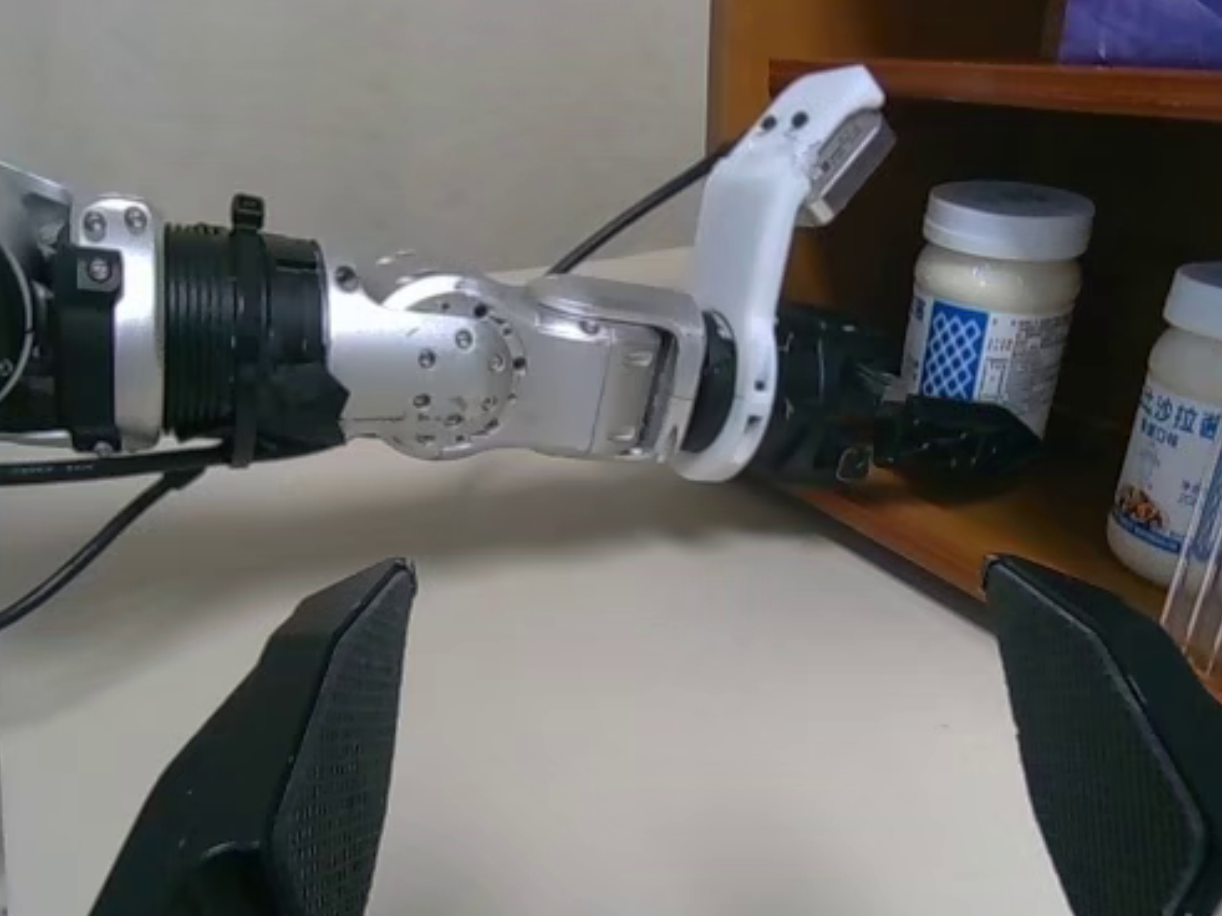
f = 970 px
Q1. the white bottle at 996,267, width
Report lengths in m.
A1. 0.051

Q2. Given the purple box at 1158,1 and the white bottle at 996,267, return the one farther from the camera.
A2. white bottle

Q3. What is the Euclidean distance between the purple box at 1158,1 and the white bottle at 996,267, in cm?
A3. 8.9

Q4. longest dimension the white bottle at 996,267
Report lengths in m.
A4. 0.076

